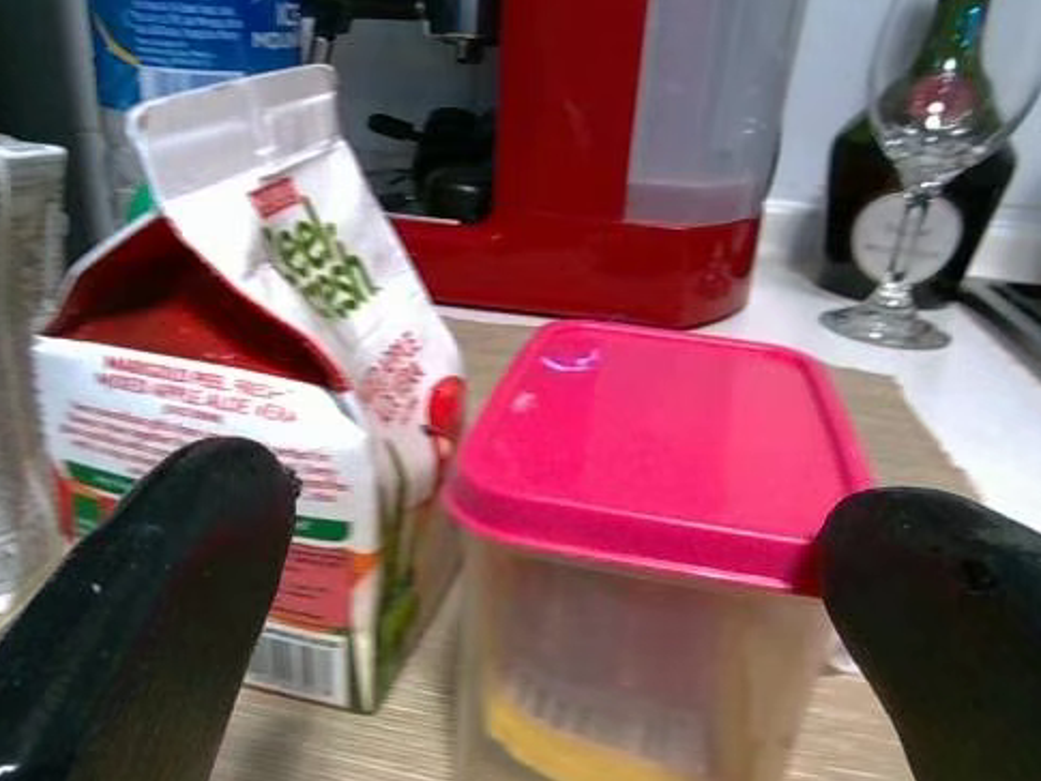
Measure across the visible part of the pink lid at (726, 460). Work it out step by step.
Real span ≈ 5.9 cm
Edge pixels: (479, 419), (869, 484)
Span in pixels = √((869 - 479)² + (484 - 419)²) = 395 px
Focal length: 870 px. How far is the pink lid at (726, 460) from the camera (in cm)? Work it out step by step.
Depth = focal length × real span / span in pixels = 870 × 5.9 / 395 = 13.0 cm
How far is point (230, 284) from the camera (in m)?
0.13
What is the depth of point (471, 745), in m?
0.14
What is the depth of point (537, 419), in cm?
13.9
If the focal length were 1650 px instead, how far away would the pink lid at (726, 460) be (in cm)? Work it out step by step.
Depth = focal length × real span / span in pixels = 1650 × 5.9 / 395 = 24.6 cm
